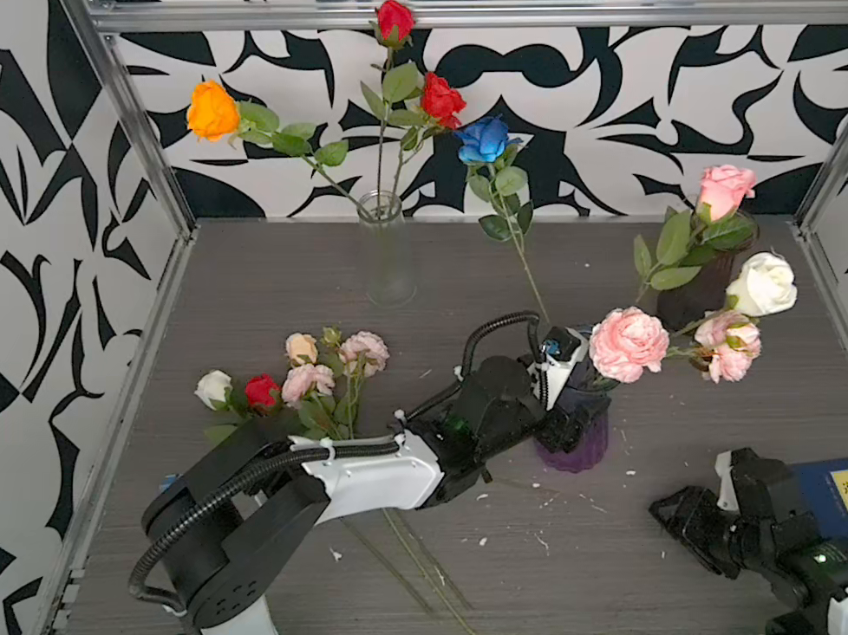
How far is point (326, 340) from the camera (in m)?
1.040
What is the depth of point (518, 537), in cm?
87.0
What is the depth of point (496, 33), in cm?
100.8
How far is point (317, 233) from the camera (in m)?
1.268
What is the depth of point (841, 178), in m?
1.185
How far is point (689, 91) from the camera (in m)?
1.091
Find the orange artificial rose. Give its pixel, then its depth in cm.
(217, 113), 77.4 cm
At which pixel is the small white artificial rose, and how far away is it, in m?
(215, 388), 0.967 m
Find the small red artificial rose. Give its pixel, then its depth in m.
(395, 21), 0.905 m
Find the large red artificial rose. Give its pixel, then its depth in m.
(442, 105), 0.938 m
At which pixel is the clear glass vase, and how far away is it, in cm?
(390, 267), 111.2 cm
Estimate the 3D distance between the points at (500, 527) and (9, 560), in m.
0.612
